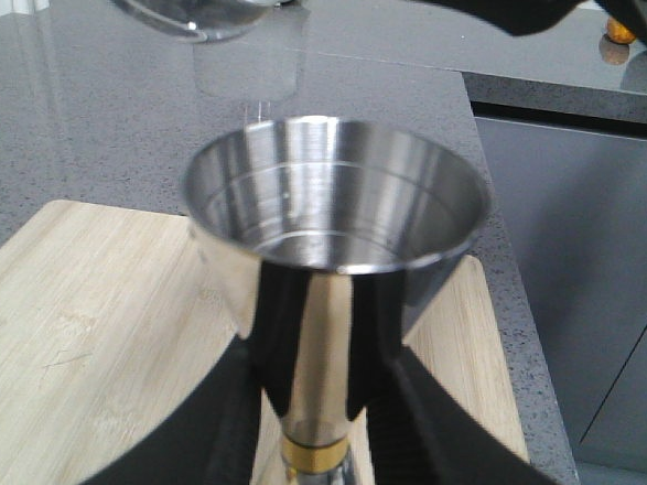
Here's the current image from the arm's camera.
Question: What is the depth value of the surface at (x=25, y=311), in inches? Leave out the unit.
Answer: 10.7

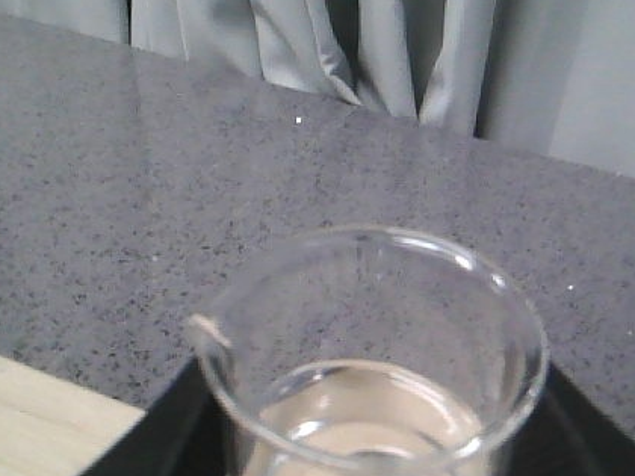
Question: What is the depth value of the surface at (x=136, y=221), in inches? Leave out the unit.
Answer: 15.1

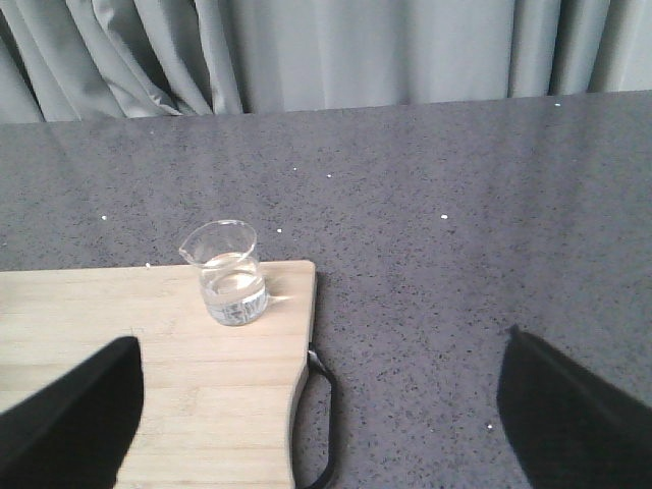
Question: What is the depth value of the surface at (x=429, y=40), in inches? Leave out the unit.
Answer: 24.2

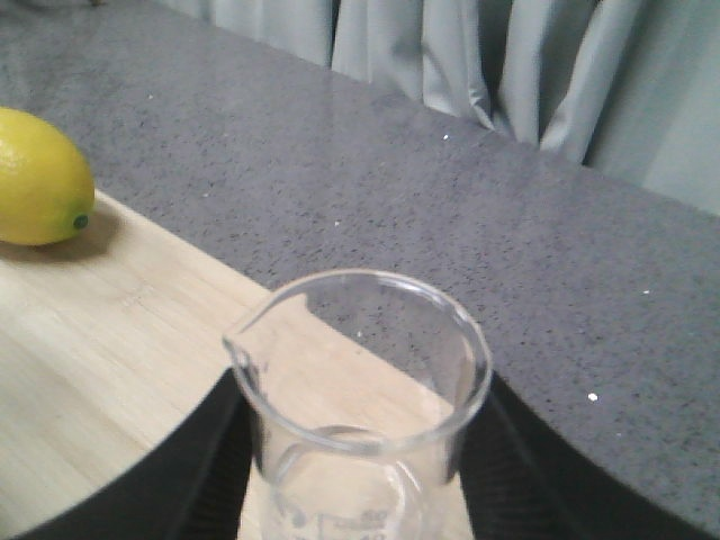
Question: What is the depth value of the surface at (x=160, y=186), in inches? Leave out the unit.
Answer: 15.0

